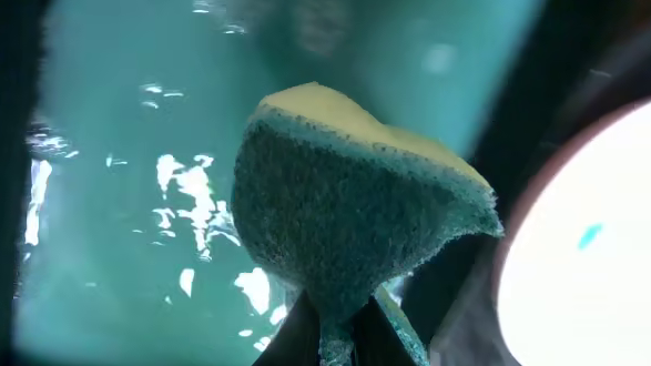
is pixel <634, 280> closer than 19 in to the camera Yes
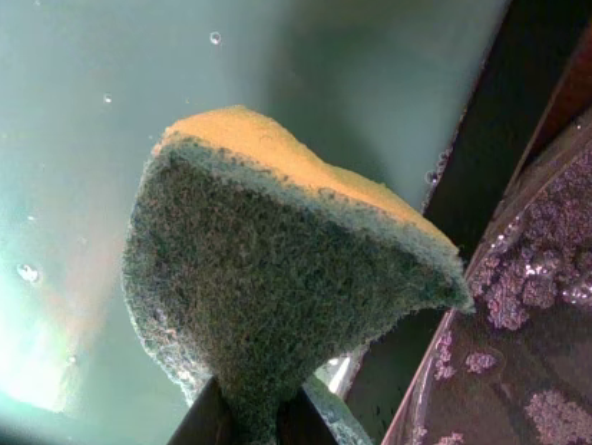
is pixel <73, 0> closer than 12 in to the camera Yes
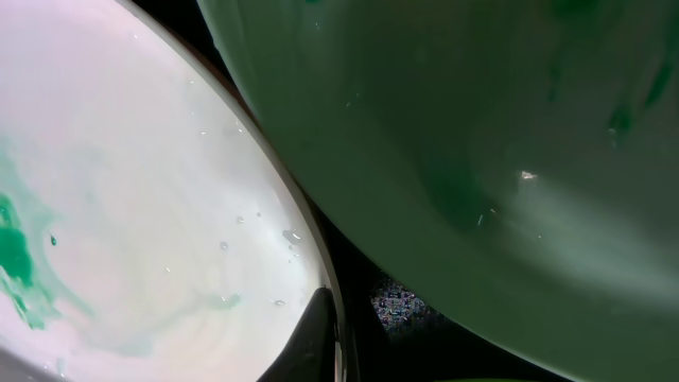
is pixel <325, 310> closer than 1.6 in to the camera No
